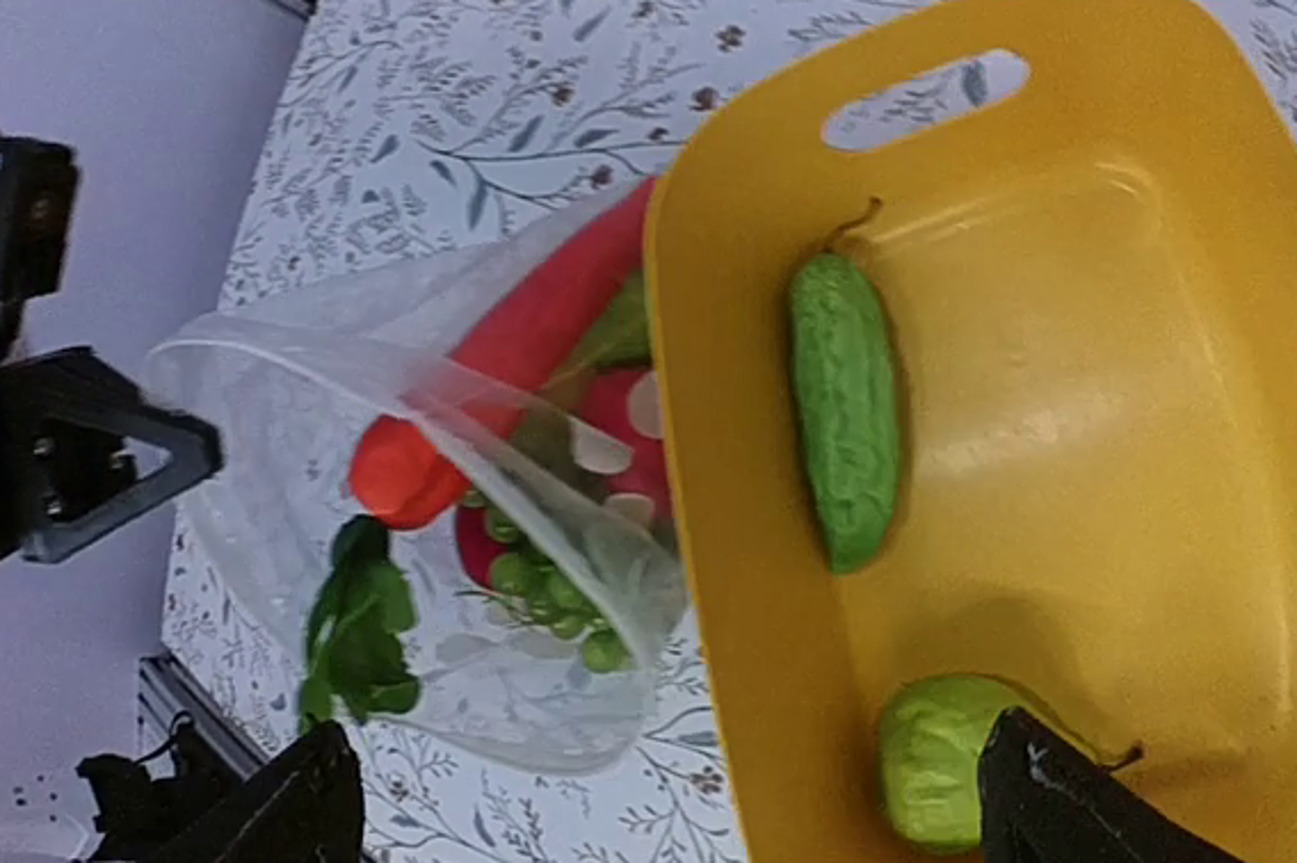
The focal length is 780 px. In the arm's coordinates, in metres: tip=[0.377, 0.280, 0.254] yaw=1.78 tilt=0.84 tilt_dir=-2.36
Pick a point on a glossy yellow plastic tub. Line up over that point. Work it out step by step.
Glossy yellow plastic tub: pixel (1140, 533)
Where the gripper would land: (973, 606)
Gap right in the image ≈ 0.071 m
Gap up in the image ≈ 0.023 m
Image right, in the arm's axes = (cos(yaw), sin(yaw)) = (cos(1.78), sin(1.78)) = (-0.208, 0.978)
Image up, in the arm's axes = (-sin(yaw), cos(yaw)) = (-0.978, -0.208)
Move = gap right × image right + gap up × image up = 0.071 × (-0.208, 0.978) + 0.023 × (-0.978, -0.208) = (-0.037, 0.065) m
Target = tip + move = (0.377, 0.280) + (-0.037, 0.065) = (0.340, 0.345) m
Distance to move = √((-0.037)² + 0.065²) = 0.075 m
Lined up already (within 0.02 m)? 0.075 ≥ 0.02, so no
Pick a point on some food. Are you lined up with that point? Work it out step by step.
Food: pixel (846, 389)
Where the gripper would land: (973, 606)
Gap right in the image ≈ -0.036 m
Gap up in the image ≈ 0.088 m
Image right, in the arm's axes = (cos(yaw), sin(yaw)) = (cos(1.78), sin(1.78)) = (-0.208, 0.978)
Image up, in the arm's axes = (-sin(yaw), cos(yaw)) = (-0.978, -0.208)
Move = gap right × image right + gap up × image up = -0.036 × (-0.208, 0.978) + 0.088 × (-0.978, -0.208) = (-0.079, -0.054) m
Target = tip + move = (0.377, 0.280) + (-0.079, -0.054) = (0.298, 0.226) m
Distance to move = √((-0.079)² + (-0.054)²) = 0.096 m
Lined up (within 0.02 m)? 0.096 ≥ 0.02, so no
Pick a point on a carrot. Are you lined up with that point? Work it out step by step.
Carrot: pixel (405, 485)
Where the gripper would land: (973, 606)
Gap right in the image ≈ -0.155 m
Gap up in the image ≈ 0.052 m
Image right, in the arm's axes = (cos(yaw), sin(yaw)) = (cos(1.78), sin(1.78)) = (-0.208, 0.978)
Image up, in the arm's axes = (-sin(yaw), cos(yaw)) = (-0.978, -0.208)
Move = gap right × image right + gap up × image up = -0.155 × (-0.208, 0.978) + 0.052 × (-0.978, -0.208) = (-0.019, -0.162) m
Target = tip + move = (0.377, 0.280) + (-0.019, -0.162) = (0.358, 0.118) m
Distance to move = √((-0.019)² + (-0.162)²) = 0.163 m
Lined up (within 0.02 m)? 0.163 ≥ 0.02, so no
